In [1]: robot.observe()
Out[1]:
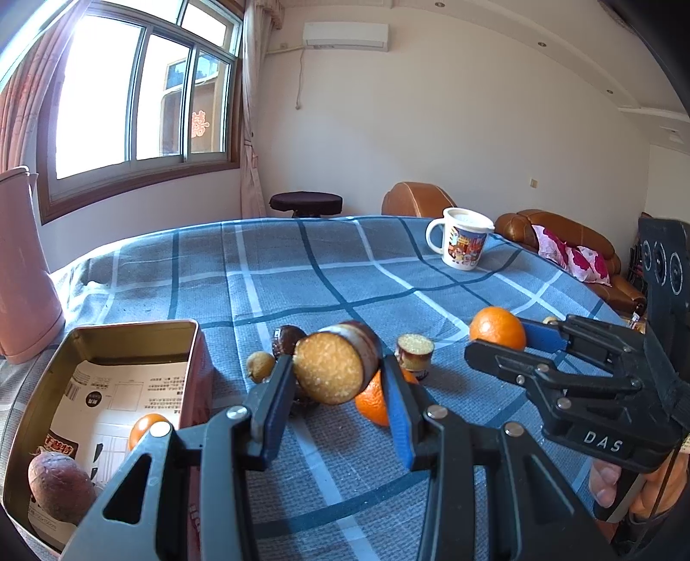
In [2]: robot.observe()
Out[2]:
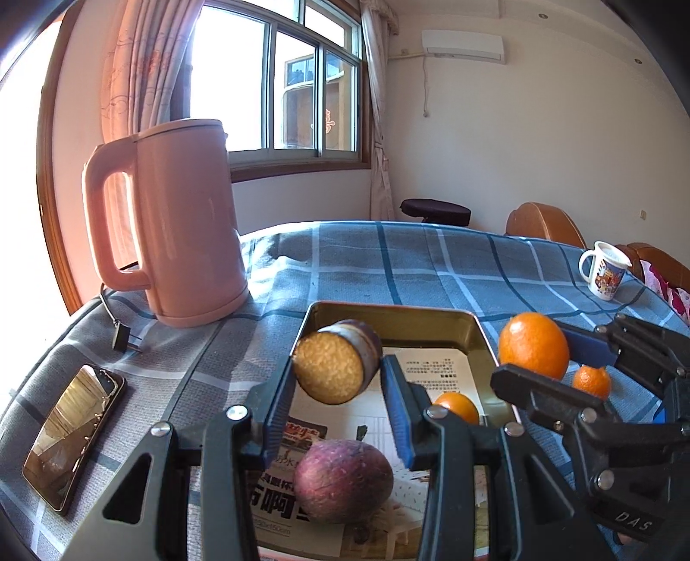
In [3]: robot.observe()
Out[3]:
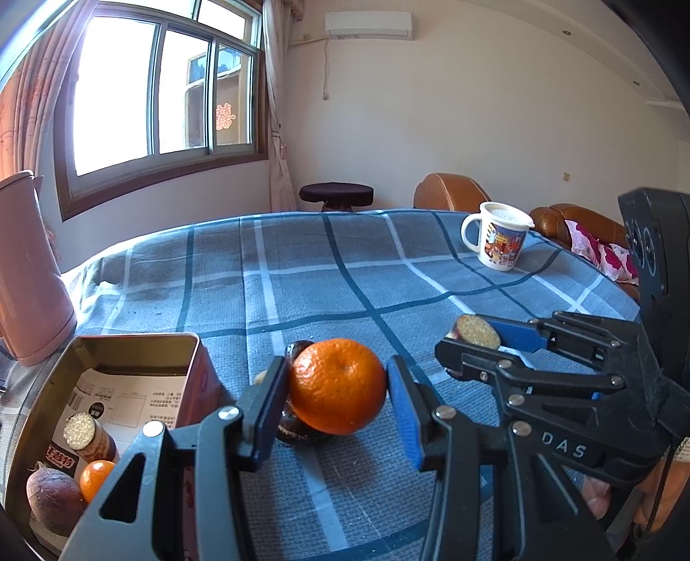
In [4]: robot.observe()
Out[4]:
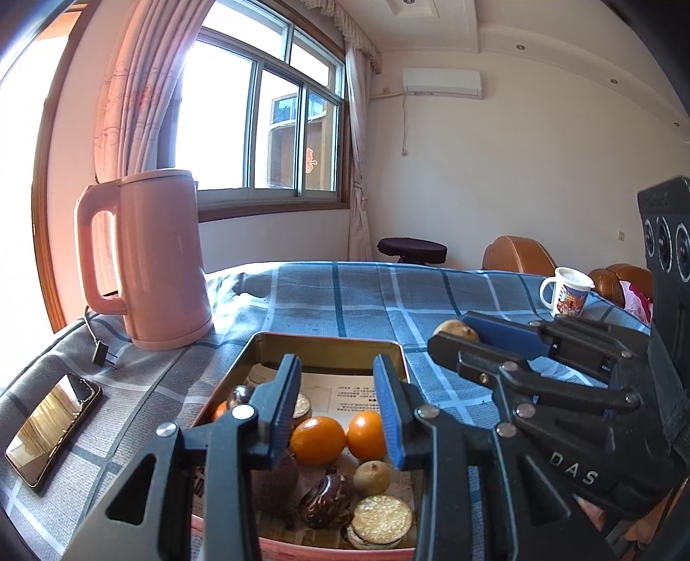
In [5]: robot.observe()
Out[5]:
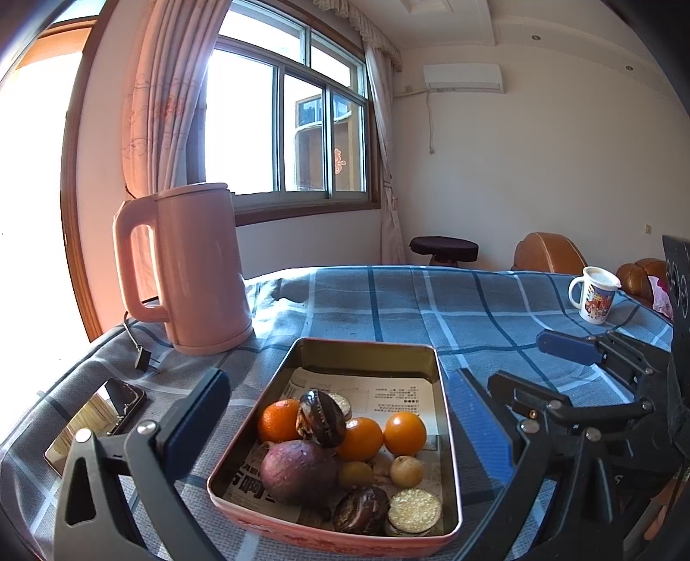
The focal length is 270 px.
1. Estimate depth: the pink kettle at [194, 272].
I'd say 30.9 cm.
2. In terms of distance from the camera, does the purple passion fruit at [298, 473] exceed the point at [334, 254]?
no
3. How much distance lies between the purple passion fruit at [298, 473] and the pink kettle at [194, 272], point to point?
27.7 cm or so.
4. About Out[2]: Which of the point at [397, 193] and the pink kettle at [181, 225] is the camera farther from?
The point at [397, 193].
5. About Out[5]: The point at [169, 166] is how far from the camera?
Approximately 71.5 cm.
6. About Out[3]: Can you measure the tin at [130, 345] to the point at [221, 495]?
Approximately 19.1 cm.
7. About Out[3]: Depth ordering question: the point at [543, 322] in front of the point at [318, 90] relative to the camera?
yes
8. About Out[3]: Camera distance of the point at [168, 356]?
Somewhere near 17.9 cm.
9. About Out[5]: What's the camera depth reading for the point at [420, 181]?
Its depth is about 240.0 cm.
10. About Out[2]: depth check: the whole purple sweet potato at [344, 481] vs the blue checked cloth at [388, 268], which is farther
The blue checked cloth is more distant.
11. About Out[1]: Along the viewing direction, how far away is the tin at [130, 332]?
Around 17.7 cm.
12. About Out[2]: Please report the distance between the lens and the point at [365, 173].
About 221.0 cm.
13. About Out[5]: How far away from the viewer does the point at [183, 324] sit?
31.8 cm from the camera.
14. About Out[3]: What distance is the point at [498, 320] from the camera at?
Looks like 15.1 cm.
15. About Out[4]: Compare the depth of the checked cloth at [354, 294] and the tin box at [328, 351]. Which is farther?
The checked cloth is the farther one.
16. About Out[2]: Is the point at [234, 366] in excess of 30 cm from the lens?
no
